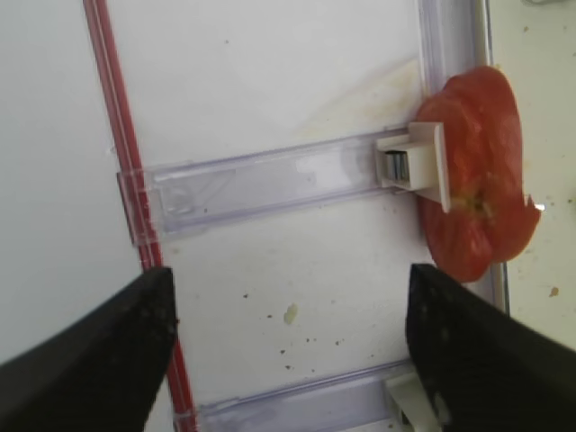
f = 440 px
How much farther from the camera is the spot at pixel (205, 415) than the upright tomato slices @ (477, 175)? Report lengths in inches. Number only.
2.5
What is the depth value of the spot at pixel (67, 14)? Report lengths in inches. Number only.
8.3
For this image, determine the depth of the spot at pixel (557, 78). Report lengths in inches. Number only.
9.7
